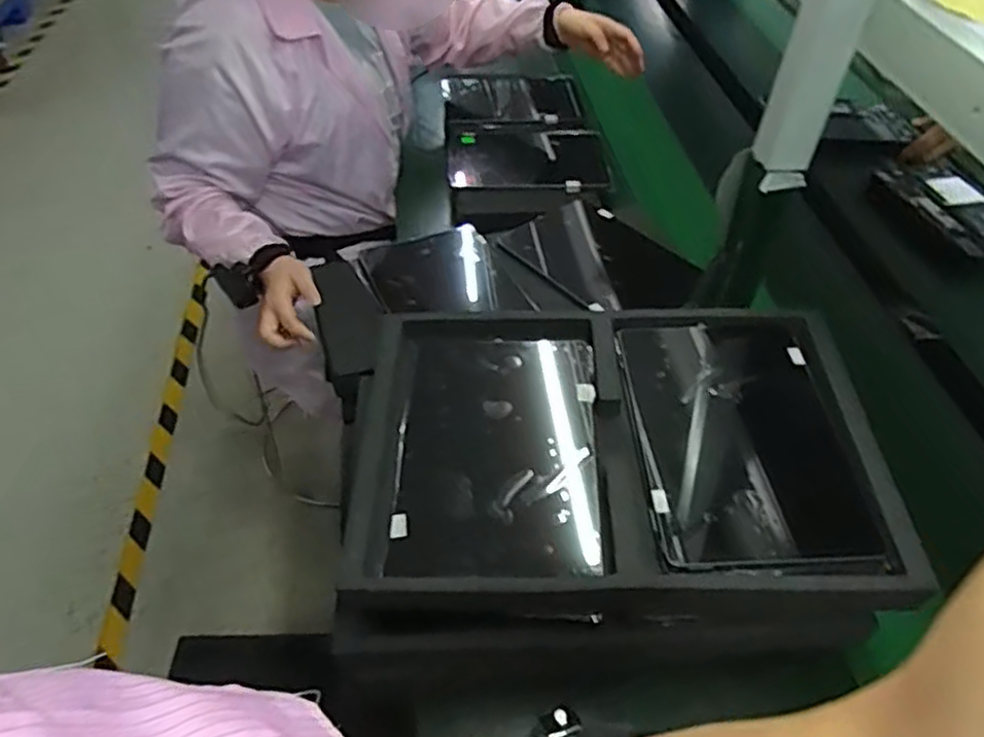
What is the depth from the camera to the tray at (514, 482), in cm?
62.4
